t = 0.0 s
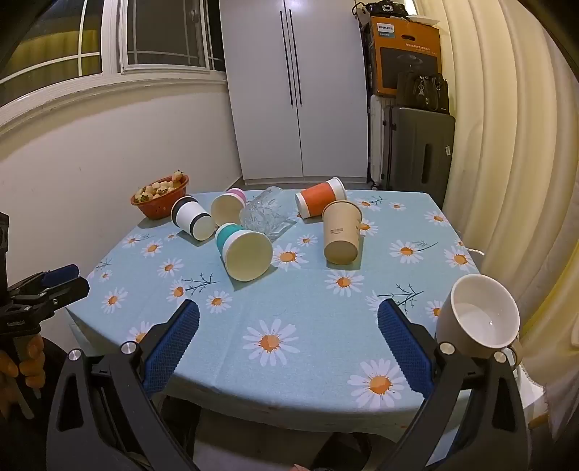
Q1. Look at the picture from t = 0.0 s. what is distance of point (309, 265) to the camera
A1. That's 34.5 cm.

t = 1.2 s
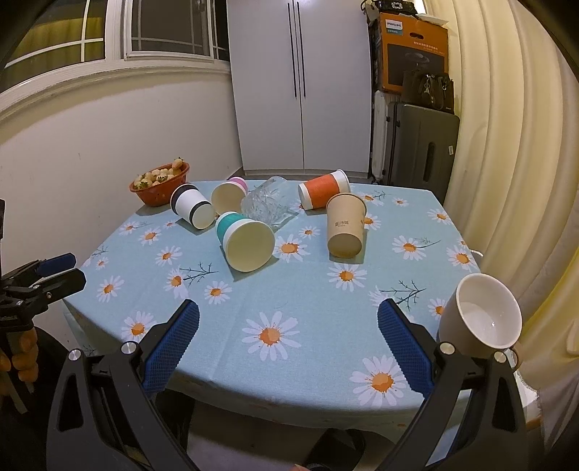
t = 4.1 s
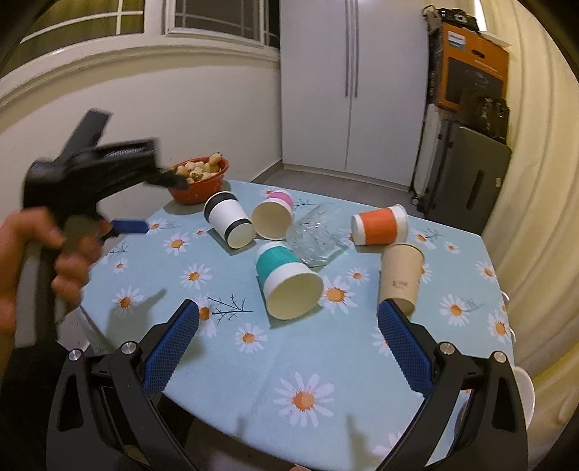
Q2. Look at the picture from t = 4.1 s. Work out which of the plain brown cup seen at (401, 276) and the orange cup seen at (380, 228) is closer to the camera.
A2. Looks like the plain brown cup.

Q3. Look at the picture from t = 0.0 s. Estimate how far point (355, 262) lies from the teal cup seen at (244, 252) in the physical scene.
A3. About 17.2 cm, straight-line.

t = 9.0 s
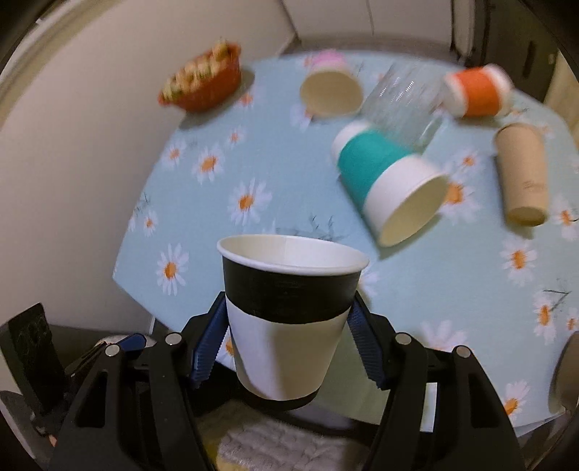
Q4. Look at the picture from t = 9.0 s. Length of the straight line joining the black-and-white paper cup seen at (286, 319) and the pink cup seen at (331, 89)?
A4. ~23.9 cm

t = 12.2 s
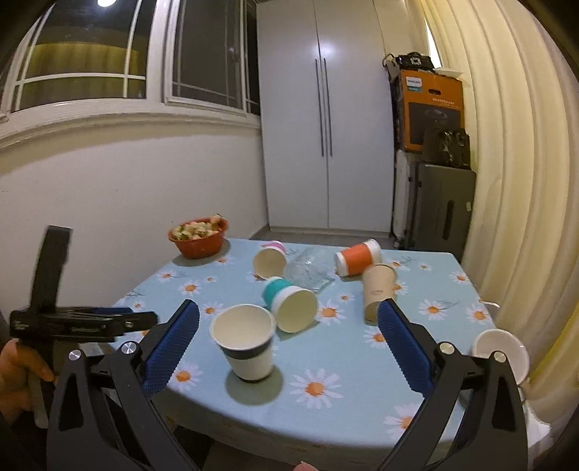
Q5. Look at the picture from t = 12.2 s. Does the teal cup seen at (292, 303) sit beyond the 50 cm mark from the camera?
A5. no

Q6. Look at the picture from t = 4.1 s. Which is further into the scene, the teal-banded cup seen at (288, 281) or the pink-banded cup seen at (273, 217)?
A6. I think the pink-banded cup.

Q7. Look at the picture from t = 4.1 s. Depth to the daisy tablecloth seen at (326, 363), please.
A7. The daisy tablecloth seen at (326, 363) sits about 23.1 cm away.

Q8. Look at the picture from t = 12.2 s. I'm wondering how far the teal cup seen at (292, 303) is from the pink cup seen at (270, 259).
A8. 16.6 cm or so.

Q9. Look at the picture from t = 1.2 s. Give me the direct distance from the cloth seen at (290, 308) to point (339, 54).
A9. The distance is about 162.2 cm.

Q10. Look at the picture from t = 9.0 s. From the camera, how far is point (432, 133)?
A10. The camera is 19.5 cm from point (432, 133).

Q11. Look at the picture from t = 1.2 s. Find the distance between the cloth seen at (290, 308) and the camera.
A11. 26.7 cm or so.

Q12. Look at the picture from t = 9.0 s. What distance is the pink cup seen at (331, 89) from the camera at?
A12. Roughly 20.3 cm from the viewpoint.

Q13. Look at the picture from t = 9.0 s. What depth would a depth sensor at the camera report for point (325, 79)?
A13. I'd estimate 19.3 cm.

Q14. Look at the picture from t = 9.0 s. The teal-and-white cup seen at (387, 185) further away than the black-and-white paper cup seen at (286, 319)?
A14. yes

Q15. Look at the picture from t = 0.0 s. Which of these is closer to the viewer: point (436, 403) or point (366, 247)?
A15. Point (436, 403) is closest.

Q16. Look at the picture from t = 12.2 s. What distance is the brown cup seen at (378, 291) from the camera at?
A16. About 33.6 cm from the camera.

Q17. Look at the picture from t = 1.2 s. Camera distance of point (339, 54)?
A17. Maybe 108.9 cm.

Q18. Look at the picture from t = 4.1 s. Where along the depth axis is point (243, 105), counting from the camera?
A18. 110.2 cm, roughly.

